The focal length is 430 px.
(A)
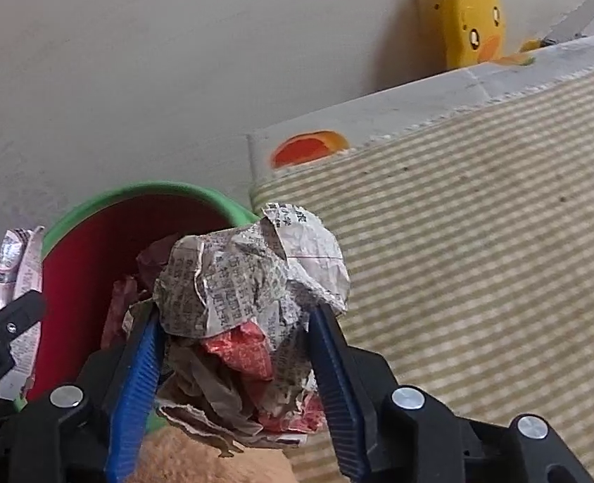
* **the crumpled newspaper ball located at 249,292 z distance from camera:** 0.112 metres.
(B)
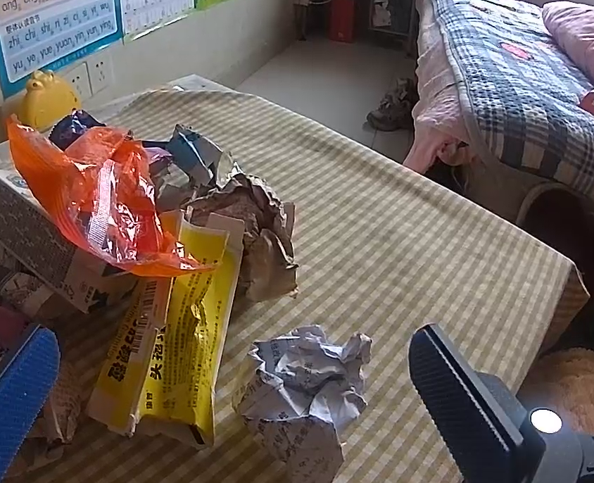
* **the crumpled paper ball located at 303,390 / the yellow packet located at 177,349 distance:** 0.064 metres.
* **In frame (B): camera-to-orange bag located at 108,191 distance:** 0.169 metres.
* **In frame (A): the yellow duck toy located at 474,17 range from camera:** 0.602 metres.
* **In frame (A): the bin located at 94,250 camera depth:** 0.396 metres.
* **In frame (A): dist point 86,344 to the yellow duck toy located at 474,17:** 0.726 metres.
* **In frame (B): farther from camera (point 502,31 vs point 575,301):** Point 502,31.
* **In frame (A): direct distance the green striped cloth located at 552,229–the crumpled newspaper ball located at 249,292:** 0.252 metres.
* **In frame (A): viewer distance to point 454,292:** 0.268 metres.
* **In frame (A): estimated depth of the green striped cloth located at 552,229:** 0.271 metres.
